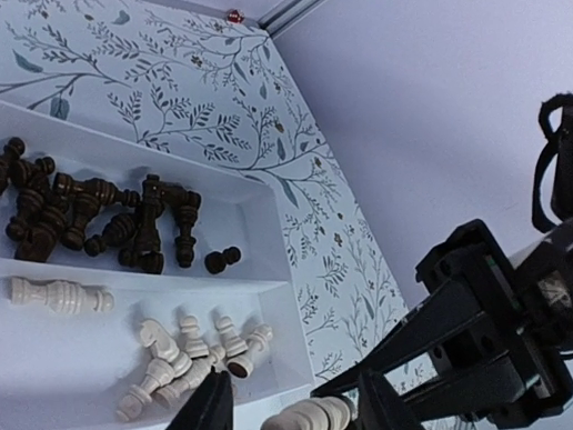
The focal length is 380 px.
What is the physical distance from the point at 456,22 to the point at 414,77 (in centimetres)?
10.3

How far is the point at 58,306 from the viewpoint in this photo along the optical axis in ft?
0.542

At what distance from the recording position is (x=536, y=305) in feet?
0.409

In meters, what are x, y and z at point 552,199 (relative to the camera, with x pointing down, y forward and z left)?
(-0.007, 0.177, -0.150)

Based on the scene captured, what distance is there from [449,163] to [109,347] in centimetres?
48.0

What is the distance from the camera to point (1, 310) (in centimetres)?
14.9

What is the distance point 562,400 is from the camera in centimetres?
11.9

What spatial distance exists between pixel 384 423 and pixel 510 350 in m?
0.094

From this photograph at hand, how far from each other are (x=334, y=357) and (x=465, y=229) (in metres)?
0.231

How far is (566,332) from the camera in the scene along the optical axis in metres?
0.091

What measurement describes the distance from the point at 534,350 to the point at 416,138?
0.429 m

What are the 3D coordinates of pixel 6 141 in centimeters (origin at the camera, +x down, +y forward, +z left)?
(-4.0, 17.4, 16.2)

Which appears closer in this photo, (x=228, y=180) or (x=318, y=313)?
(x=228, y=180)

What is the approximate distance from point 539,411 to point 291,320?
18.4cm

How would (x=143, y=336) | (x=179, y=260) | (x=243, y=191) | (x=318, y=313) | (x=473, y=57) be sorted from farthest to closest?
(x=473, y=57)
(x=318, y=313)
(x=243, y=191)
(x=179, y=260)
(x=143, y=336)

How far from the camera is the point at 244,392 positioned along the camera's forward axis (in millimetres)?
247

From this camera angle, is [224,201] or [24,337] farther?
[224,201]

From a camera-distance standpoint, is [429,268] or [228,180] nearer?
[429,268]

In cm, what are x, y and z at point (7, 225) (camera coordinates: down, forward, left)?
(0.7, 16.5, 14.9)

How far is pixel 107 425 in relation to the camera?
0.541ft

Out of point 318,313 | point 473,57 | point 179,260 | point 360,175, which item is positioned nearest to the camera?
point 179,260

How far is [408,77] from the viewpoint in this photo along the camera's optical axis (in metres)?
0.500

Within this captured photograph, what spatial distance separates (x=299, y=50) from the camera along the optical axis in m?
0.570
